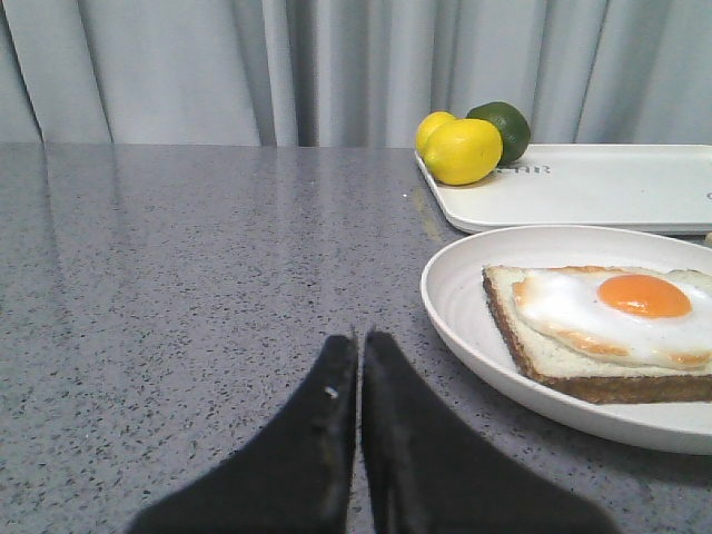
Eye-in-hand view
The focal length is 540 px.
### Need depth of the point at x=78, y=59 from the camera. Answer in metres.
around 0.654 metres

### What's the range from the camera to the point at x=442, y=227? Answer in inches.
around 17.2 inches

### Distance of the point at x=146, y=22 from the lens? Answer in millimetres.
around 641 millimetres

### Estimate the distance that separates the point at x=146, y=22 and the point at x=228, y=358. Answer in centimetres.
around 52.0 centimetres

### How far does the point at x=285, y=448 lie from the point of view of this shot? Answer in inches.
around 2.9 inches

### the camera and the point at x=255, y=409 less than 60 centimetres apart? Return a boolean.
true

